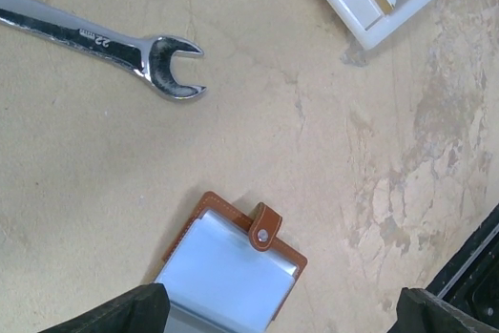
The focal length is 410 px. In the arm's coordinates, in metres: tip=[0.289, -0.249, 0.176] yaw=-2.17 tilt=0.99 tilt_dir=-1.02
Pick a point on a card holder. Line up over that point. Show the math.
Card holder: pixel (233, 269)
Where the gripper would land: (169, 268)
Gap right in the picture: about 0.046 m
Gap up in the picture: about -0.003 m
Picture right, in the arm's axes = (cos(yaw), sin(yaw)) = (cos(-2.17), sin(-2.17)) = (-0.564, -0.826)
Picture up, in the arm's axes = (-sin(yaw), cos(yaw)) = (0.826, -0.564)
Move = gap right * picture right + gap up * picture up = 0.046 * (-0.564, -0.826) + (-0.003) * (0.826, -0.564) = (-0.028, -0.036) m
New position = tip + move = (0.289, -0.249) + (-0.028, -0.036) = (0.261, -0.285) m
Distance to move = sqrt((-0.028)^2 + (-0.036)^2) = 0.046 m
Lined up to begin with (within 0.02 m)? 0.046 >= 0.02, so no
